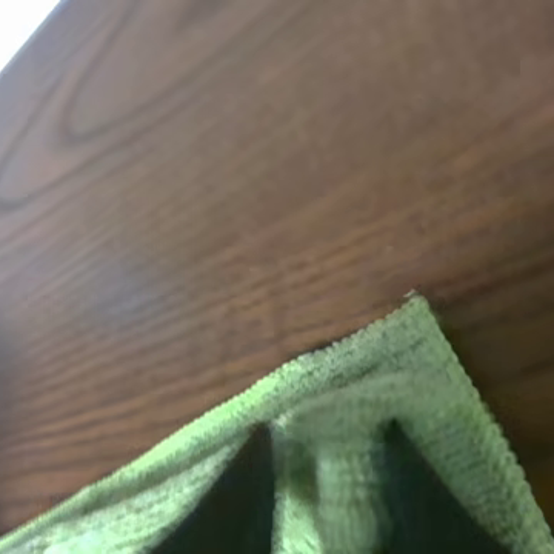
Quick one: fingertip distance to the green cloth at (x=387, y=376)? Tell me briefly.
Approximately 33 mm.
